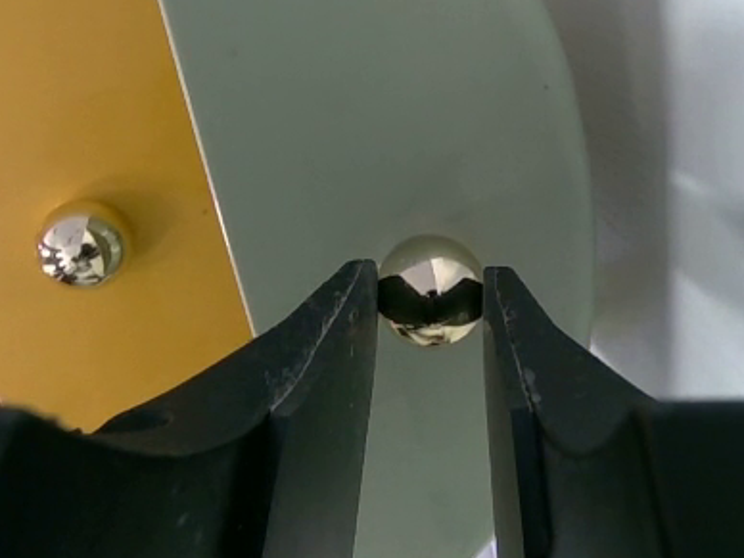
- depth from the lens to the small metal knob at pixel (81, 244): 18.6cm
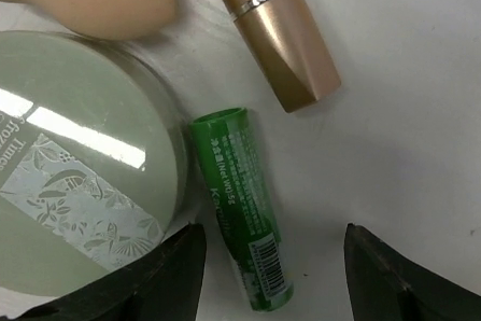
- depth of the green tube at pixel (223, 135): 12.4cm
